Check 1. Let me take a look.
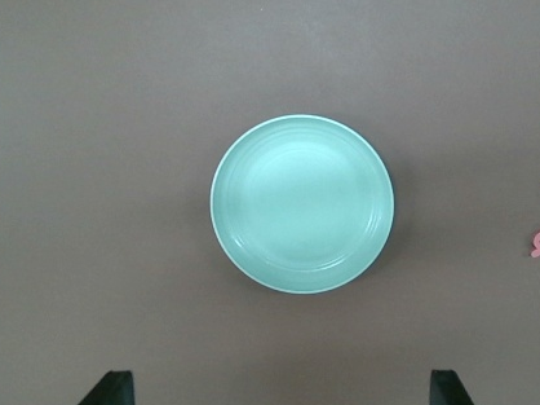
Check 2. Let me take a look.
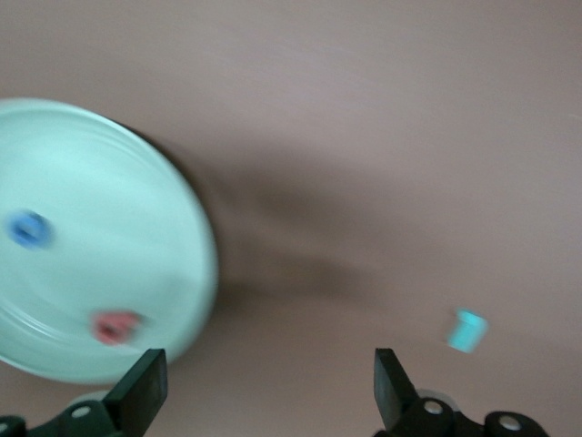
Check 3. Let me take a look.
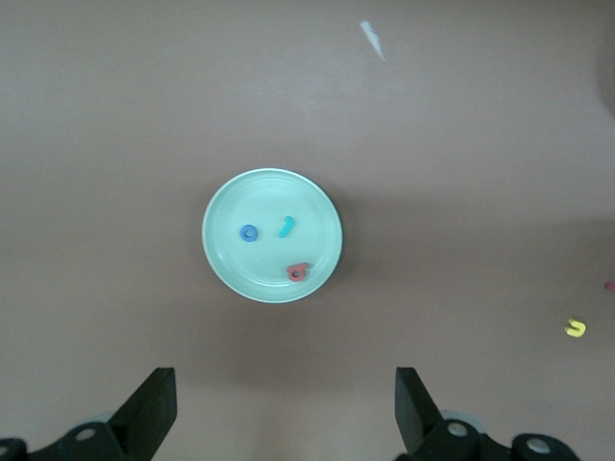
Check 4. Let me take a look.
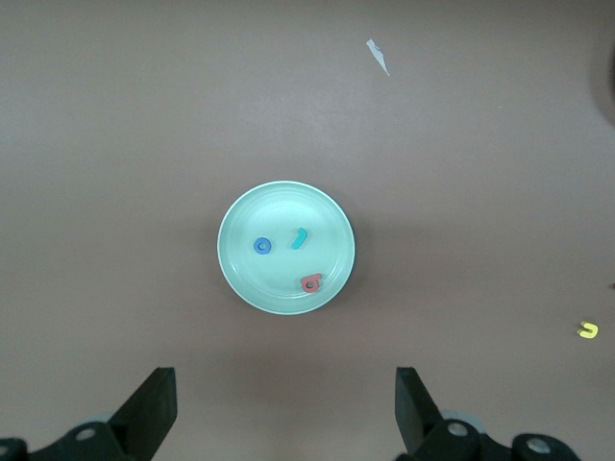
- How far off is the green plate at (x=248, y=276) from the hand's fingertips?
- Measured from the fingertips, the green plate at (x=248, y=276) is 16.0 inches away.
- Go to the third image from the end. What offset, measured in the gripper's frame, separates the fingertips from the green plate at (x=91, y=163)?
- Your fingertips get to the green plate at (x=91, y=163) if you move the hand 5.0 inches to the left, 3.8 inches up and 3.2 inches forward.
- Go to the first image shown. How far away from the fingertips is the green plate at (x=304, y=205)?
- The green plate at (x=304, y=205) sits 15.7 inches from the gripper's fingertips.
